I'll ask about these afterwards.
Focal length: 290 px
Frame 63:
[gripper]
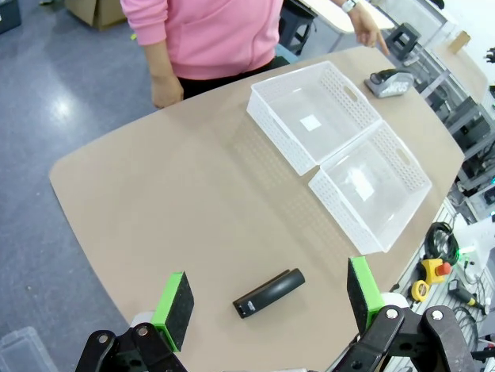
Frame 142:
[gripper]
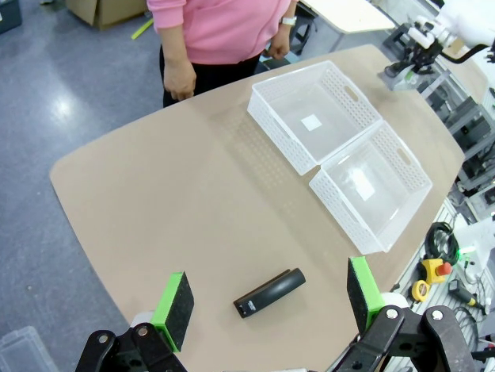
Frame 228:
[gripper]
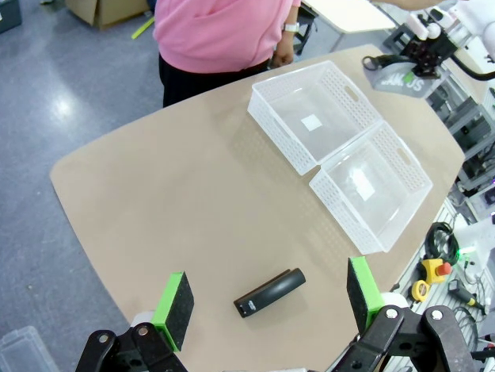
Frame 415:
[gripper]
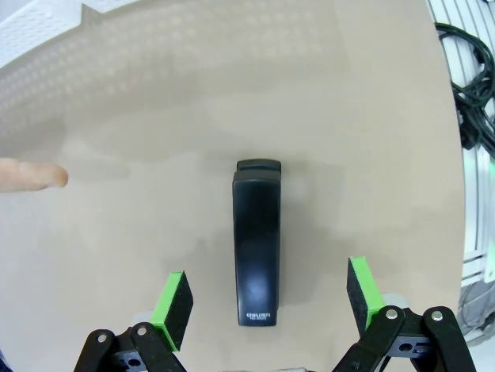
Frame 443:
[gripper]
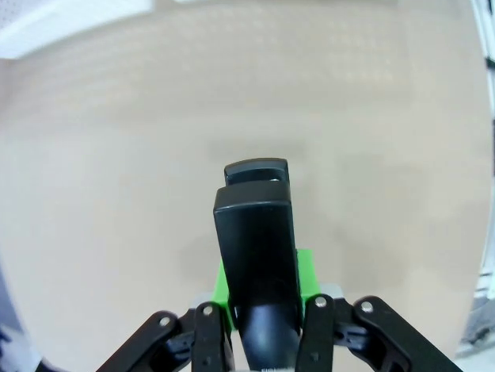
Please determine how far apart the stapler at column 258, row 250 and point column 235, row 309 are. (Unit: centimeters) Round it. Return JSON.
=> {"value_cm": 3}
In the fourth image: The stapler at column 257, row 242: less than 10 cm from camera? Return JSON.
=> {"value": false}
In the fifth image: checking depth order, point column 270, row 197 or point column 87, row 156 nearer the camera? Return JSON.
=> {"value": "point column 270, row 197"}
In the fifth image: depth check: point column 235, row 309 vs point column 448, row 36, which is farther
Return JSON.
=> {"value": "point column 448, row 36"}
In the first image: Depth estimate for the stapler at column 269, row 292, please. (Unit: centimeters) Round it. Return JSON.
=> {"value_cm": 43}
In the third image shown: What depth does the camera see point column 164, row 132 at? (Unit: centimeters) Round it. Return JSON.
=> {"value_cm": 54}
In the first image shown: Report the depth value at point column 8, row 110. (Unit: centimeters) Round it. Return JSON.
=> {"value_cm": 132}
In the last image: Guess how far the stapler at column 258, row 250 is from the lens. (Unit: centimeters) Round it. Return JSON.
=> {"value_cm": 11}
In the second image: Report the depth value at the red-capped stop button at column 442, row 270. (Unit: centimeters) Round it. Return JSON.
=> {"value_cm": 69}
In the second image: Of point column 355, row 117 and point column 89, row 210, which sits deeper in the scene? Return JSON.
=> {"value": "point column 355, row 117"}
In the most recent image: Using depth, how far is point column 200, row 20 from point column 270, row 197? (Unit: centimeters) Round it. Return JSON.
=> {"value_cm": 19}
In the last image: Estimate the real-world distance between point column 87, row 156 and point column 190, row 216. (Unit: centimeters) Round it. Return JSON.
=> {"value_cm": 12}
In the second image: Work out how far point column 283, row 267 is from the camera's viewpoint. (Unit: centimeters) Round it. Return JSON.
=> {"value_cm": 50}
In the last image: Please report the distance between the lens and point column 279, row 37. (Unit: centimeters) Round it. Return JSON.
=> {"value_cm": 21}
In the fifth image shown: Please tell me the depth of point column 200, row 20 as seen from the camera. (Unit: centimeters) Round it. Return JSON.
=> {"value_cm": 22}
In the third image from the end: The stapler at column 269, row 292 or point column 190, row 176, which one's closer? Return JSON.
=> {"value": "stapler at column 269, row 292"}
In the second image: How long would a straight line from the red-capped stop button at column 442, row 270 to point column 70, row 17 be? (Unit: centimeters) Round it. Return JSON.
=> {"value_cm": 288}
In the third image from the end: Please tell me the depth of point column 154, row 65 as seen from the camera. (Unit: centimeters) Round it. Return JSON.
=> {"value_cm": 179}
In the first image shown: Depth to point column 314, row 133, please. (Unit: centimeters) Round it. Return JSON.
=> {"value_cm": 67}
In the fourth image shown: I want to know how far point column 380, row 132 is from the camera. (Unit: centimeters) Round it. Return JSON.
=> {"value_cm": 21}
